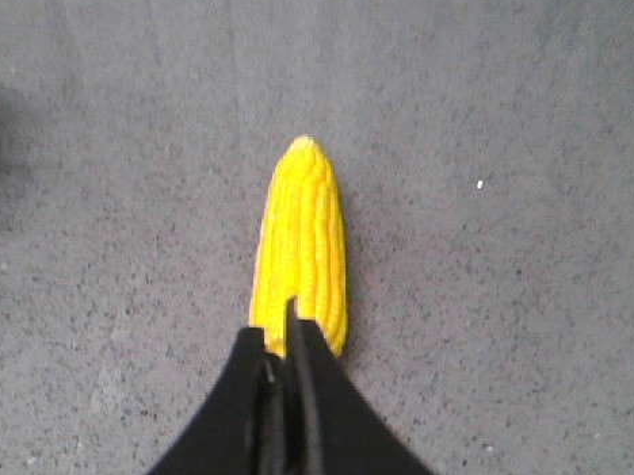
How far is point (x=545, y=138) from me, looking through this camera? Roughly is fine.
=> Roughly 52 centimeters.
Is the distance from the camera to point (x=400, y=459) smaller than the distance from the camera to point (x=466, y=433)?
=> Yes
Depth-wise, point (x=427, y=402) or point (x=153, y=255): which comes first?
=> Point (x=427, y=402) sits closer.
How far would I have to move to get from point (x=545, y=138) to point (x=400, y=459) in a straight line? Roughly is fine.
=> About 48 centimeters apart.
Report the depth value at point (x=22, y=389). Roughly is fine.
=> 35 centimeters or so.
